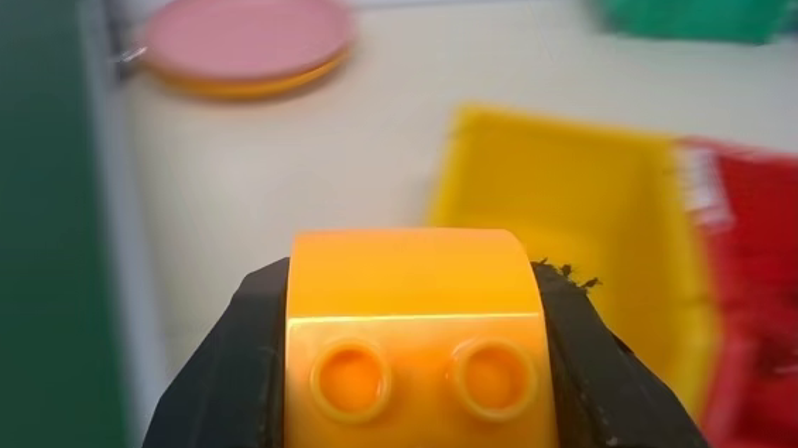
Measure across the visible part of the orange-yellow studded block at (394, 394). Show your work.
Physical size ≈ 3.3 cm
Opposite edges: (286, 394), (551, 394)
Size in pixels = 551 − 286 = 265 px
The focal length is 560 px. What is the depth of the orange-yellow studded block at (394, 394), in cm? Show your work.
Depth = focal length × physical size / size in pixels = 560 × 3.3 / 265 = 7.0 cm
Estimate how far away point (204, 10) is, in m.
0.546
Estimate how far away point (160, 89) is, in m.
0.486
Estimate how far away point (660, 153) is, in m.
0.288
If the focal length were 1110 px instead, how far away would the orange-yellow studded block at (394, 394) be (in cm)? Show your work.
Depth = focal length × physical size / size in pixels = 1110 × 3.3 / 265 = 13.8 cm
